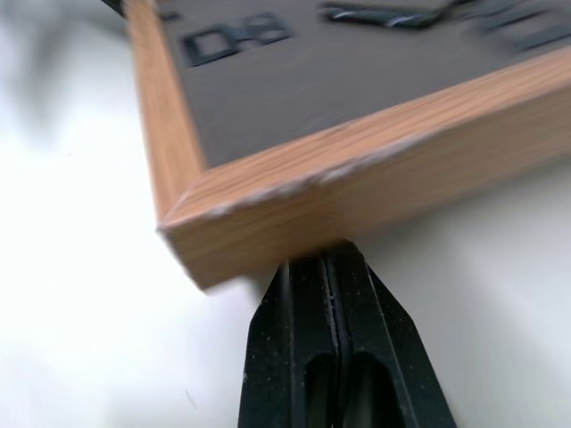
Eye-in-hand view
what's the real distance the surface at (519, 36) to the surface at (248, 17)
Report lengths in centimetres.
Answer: around 9.7 centimetres
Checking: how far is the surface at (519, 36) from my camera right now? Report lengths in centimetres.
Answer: around 10.0 centimetres
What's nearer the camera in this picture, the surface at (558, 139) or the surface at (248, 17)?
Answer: the surface at (558, 139)
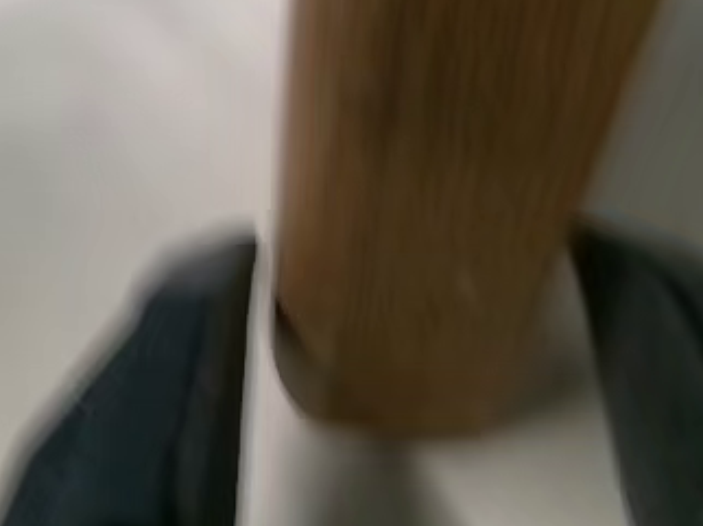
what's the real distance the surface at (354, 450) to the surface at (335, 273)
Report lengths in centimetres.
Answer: around 3.0 centimetres
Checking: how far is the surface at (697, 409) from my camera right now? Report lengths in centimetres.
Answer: around 7.2 centimetres
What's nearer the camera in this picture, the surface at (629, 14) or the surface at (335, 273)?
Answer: the surface at (629, 14)
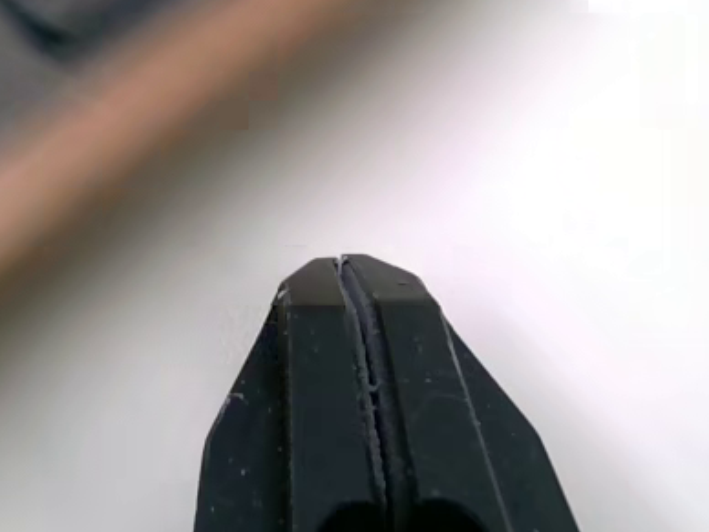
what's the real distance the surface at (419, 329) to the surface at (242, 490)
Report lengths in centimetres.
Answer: around 2.4 centimetres
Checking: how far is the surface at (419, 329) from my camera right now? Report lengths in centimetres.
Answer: around 7.3 centimetres
